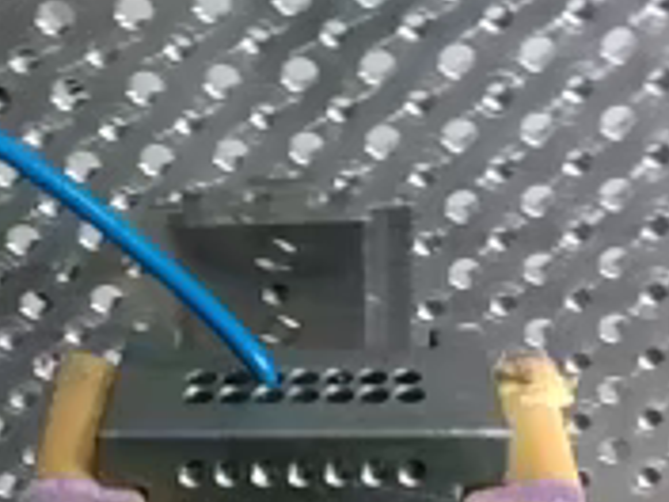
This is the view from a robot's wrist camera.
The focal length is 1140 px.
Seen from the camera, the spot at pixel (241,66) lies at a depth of 0.292 metres.
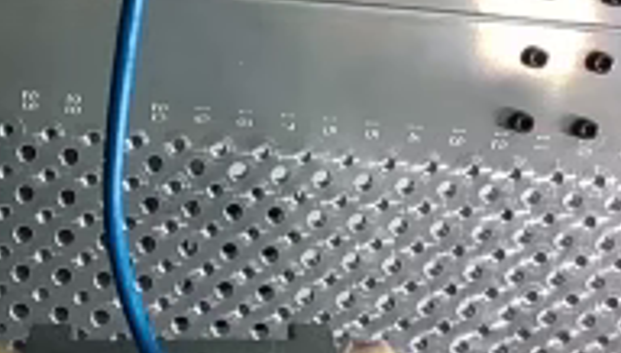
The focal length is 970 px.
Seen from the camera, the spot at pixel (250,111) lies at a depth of 0.461 metres.
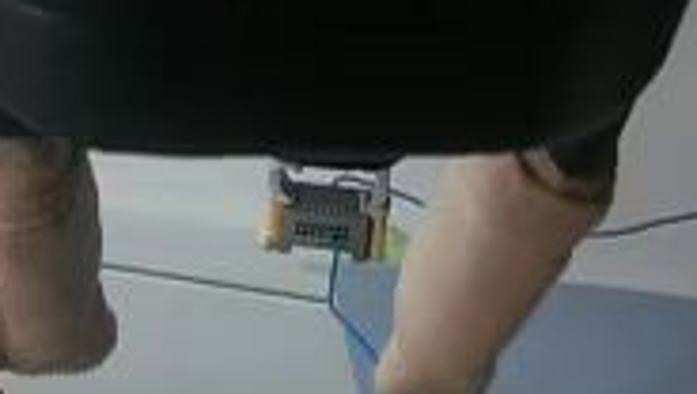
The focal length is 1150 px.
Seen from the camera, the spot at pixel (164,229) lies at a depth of 1.288 metres.
